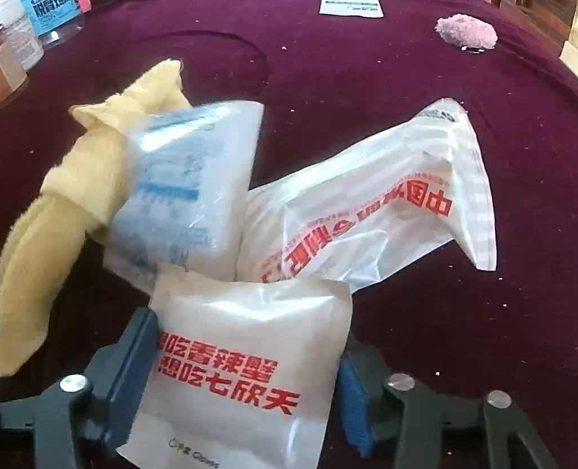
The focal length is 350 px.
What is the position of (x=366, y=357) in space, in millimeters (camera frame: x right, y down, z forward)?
(23, 35, 94)

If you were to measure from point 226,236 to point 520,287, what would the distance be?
13.0 cm

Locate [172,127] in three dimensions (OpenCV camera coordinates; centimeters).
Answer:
(-4.9, -4.6, 13.9)

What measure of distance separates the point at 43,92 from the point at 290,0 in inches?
11.63

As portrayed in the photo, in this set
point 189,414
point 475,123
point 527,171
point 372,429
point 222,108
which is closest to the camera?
point 372,429

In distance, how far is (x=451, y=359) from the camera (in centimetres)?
11.7

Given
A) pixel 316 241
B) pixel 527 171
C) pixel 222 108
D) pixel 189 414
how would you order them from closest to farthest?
pixel 189 414
pixel 316 241
pixel 222 108
pixel 527 171

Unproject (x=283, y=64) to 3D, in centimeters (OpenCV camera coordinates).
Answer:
(-0.1, -13.1, 24.6)

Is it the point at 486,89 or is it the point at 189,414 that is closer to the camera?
the point at 189,414

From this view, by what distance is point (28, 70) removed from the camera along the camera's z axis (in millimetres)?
309

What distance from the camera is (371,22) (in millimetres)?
294

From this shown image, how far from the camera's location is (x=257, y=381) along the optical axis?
3.69 inches

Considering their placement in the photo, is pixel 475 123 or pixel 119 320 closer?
pixel 119 320

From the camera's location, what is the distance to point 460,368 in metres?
0.115

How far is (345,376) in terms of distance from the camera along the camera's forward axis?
0.300 ft

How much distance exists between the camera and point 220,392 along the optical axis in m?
0.094

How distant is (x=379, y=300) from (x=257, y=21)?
0.305 m

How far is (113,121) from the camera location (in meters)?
0.142

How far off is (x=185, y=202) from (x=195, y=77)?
0.545ft

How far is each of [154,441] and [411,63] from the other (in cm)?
28.9

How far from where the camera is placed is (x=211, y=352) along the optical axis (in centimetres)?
9.8

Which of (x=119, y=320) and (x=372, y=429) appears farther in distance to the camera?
(x=119, y=320)

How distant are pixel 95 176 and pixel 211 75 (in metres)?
0.150
